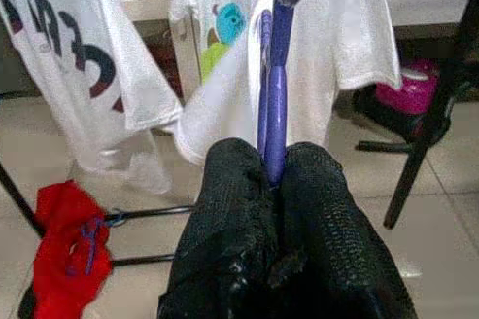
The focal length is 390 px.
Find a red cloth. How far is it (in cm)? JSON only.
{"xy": [68, 213], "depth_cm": 94.2}
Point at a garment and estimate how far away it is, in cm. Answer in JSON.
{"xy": [92, 67], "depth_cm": 49.1}
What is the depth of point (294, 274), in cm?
6.1
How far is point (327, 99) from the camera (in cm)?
58.5
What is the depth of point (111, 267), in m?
0.873
